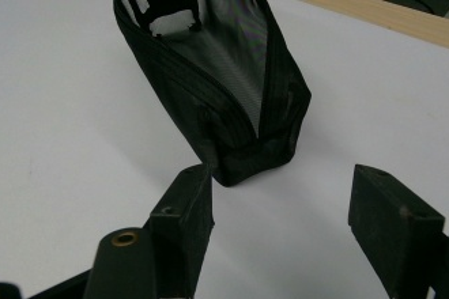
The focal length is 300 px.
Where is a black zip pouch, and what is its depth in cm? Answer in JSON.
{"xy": [207, 45], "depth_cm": 28.8}
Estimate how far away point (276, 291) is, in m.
0.157
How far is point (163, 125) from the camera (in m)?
0.230
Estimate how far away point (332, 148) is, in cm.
21.0
